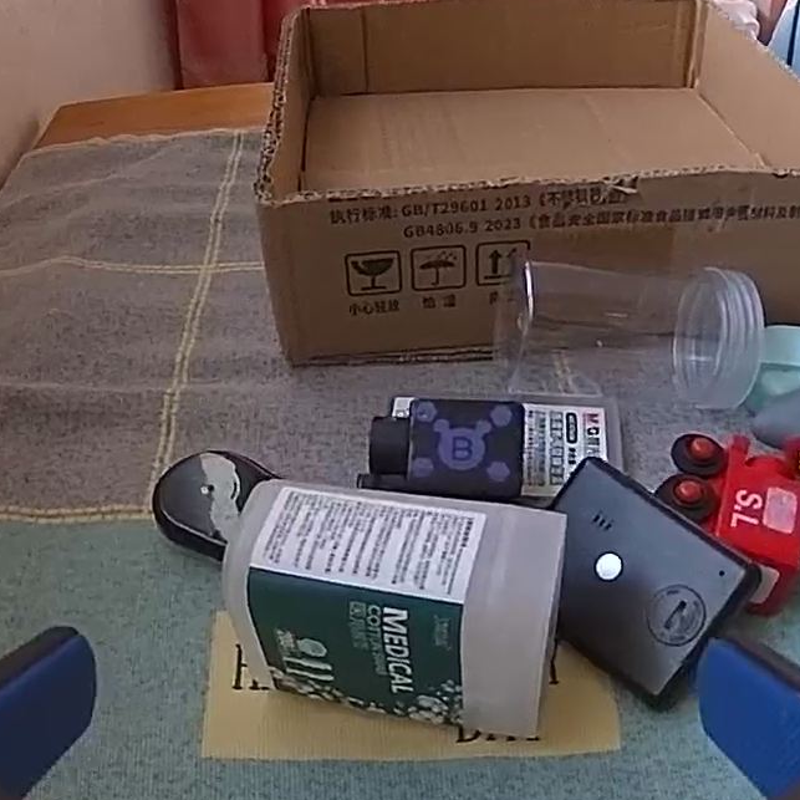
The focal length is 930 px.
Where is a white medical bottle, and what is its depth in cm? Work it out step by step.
Position in the image: (398, 604)
Edge pixels: (221, 593), (554, 629)
Size in pixels = √((554 − 221)² + (629 − 593)²) = 335 px
True size ≈ 8.3 cm
Distance = focal length × true size ÷ size in pixels = 930 × 8.3 ÷ 335 = 23.0 cm
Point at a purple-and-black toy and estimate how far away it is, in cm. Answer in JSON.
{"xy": [448, 442], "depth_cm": 28.0}
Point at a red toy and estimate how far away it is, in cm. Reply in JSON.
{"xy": [753, 516], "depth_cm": 26.8}
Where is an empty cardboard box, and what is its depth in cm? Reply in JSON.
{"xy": [572, 244], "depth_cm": 33.6}
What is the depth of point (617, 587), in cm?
26.3
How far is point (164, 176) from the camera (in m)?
0.481
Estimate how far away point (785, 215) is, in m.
0.332
